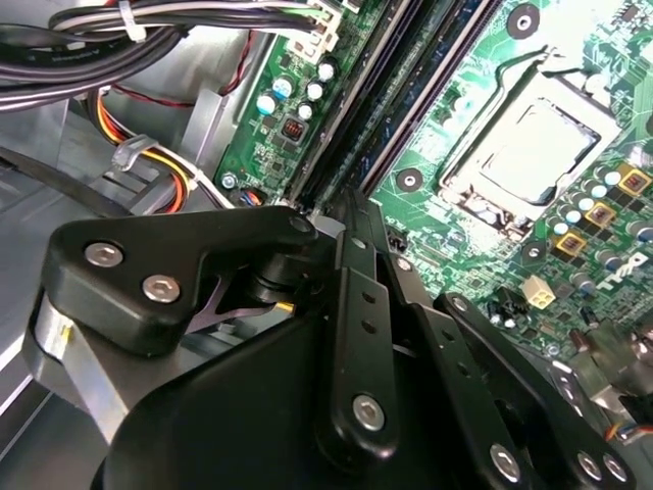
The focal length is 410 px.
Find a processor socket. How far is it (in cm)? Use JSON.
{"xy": [543, 130], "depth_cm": 16.7}
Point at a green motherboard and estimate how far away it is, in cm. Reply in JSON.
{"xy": [599, 41], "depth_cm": 15.3}
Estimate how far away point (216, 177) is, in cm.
19.5
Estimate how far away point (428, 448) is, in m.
0.070
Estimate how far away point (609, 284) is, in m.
0.210
